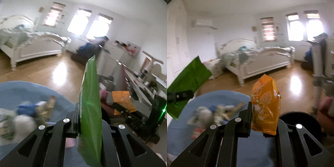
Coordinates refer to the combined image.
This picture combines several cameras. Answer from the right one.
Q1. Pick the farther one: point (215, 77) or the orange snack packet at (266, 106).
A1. point (215, 77)

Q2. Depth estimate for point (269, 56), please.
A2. 1.91 m

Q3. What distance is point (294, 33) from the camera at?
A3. 2.76 m

